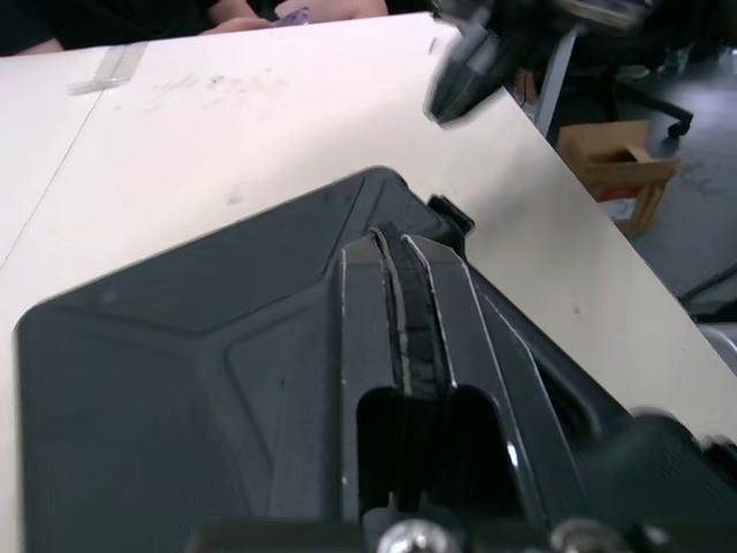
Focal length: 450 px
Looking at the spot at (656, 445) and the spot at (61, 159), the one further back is the spot at (61, 159).
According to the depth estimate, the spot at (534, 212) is 31.2 cm from the camera.
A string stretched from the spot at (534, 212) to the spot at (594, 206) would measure 4.3 cm.
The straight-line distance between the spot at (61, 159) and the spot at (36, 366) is 30.7 cm.
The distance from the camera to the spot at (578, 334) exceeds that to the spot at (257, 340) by 3.4 cm.
